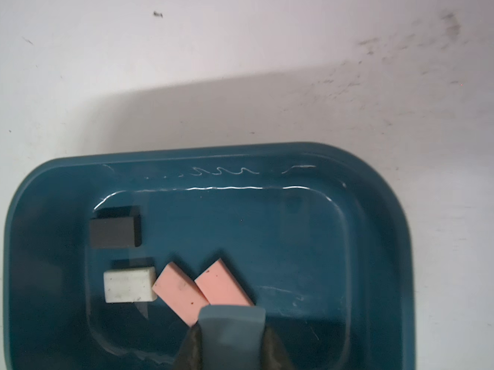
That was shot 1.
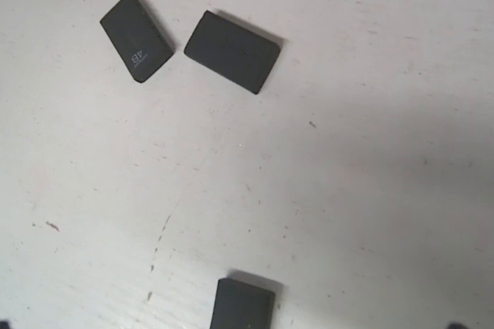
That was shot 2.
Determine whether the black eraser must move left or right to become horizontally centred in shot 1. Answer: right
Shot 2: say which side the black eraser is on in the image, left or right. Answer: left
